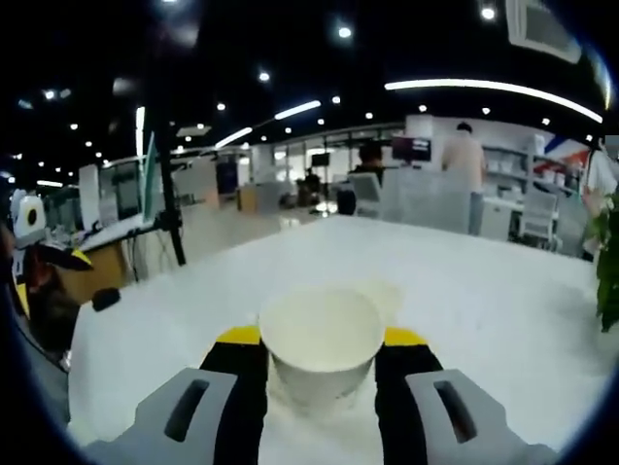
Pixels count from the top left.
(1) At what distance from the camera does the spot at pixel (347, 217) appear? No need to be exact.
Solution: approximately 1.0m
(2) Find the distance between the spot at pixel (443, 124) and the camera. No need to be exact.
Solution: approximately 3.5m
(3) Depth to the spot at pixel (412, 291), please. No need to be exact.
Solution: approximately 0.4m
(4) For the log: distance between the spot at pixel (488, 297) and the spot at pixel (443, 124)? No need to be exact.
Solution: approximately 5.0m
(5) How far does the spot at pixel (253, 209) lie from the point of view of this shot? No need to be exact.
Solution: approximately 5.3m
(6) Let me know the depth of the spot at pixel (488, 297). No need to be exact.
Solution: approximately 0.3m
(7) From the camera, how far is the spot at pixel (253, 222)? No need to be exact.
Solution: approximately 4.7m
